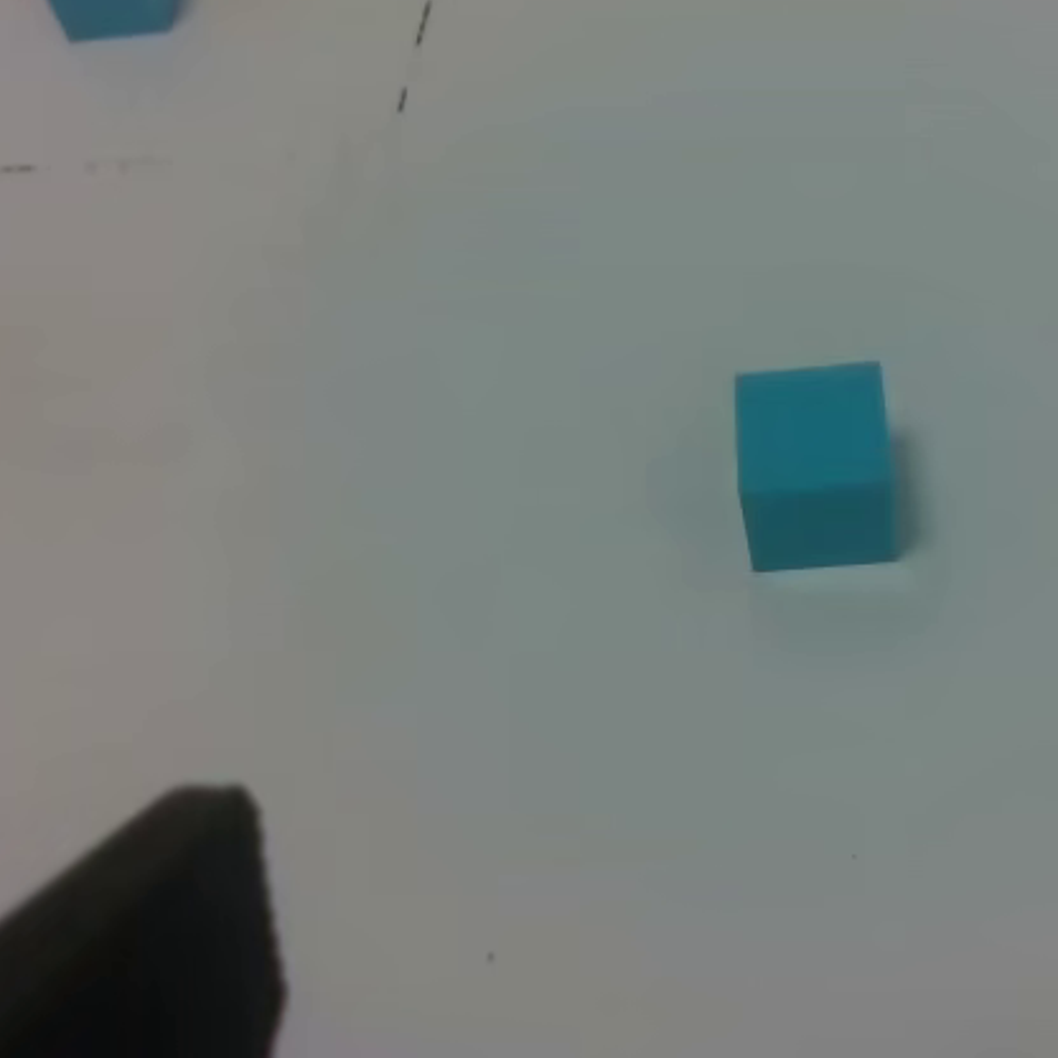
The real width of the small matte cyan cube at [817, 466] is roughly 0.04 m.
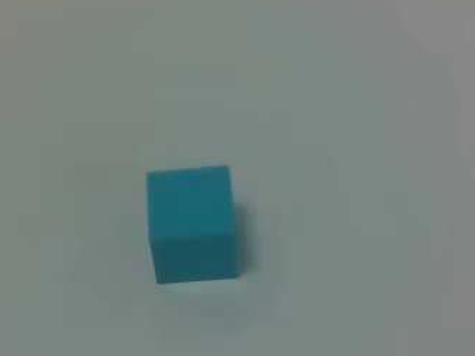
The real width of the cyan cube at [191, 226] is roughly 0.04 m.
